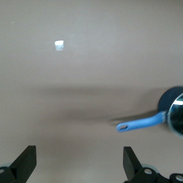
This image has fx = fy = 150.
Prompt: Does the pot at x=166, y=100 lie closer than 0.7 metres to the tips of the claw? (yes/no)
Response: yes

